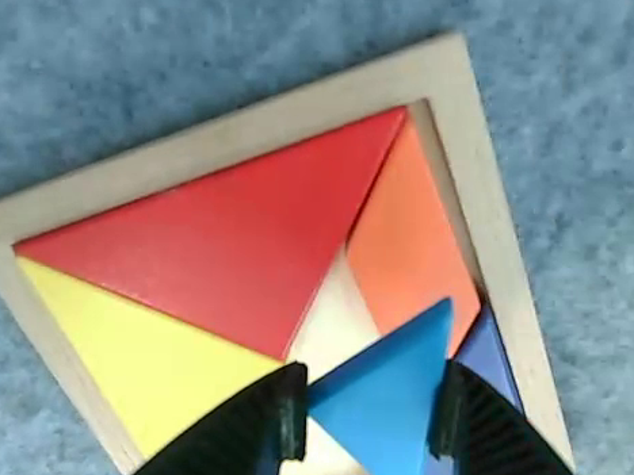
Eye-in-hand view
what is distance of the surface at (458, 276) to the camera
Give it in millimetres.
Estimated at 141 millimetres.
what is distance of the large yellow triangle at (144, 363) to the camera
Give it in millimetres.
Estimated at 157 millimetres.
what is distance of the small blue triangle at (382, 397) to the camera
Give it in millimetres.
Estimated at 113 millimetres.
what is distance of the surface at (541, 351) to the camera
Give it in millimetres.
Estimated at 148 millimetres.
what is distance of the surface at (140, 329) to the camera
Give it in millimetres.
Estimated at 153 millimetres.
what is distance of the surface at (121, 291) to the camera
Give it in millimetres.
Estimated at 149 millimetres.
